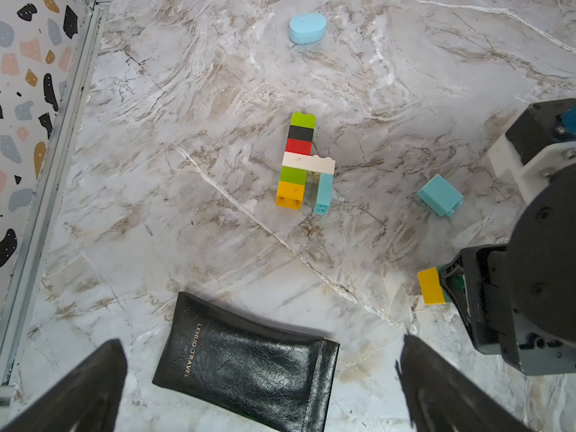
Sideways, where's the nearby lego column at 298,160 compared to the fingertips?
Options: right 1.8 inches | left 1.8 inches
Answer: right 1.8 inches
Approach-axis distance from fingertips to the nearby lego column at 298,160, please.
Options: 44.5 inches | 92.1 inches | 10.4 inches | 21.5 inches
Answer: 10.4 inches
